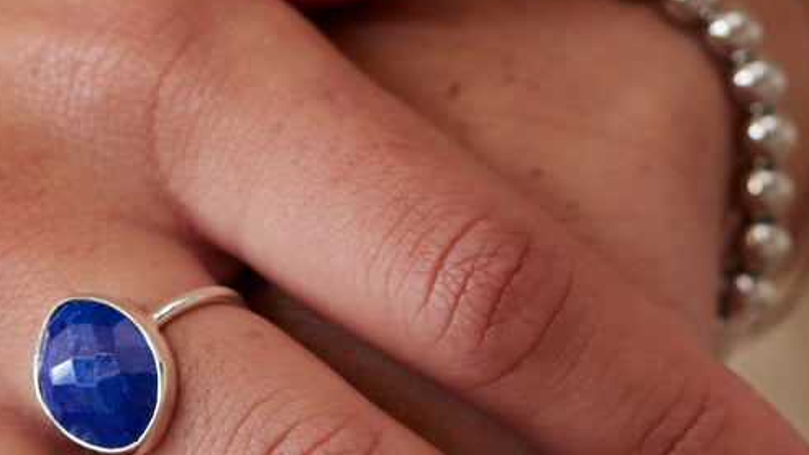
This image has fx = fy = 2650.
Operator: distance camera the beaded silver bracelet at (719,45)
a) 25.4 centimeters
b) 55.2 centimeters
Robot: a)
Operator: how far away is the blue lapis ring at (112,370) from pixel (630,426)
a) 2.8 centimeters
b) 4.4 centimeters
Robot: b)
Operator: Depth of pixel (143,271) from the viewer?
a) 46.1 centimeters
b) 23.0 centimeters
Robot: b)
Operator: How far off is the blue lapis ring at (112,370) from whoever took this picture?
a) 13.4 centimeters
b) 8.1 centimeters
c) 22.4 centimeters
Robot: c)
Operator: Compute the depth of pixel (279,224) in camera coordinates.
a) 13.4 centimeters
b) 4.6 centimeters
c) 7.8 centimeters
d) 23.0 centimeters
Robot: d)
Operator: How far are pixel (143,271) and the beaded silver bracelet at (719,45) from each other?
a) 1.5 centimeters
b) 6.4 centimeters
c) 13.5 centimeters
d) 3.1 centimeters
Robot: b)
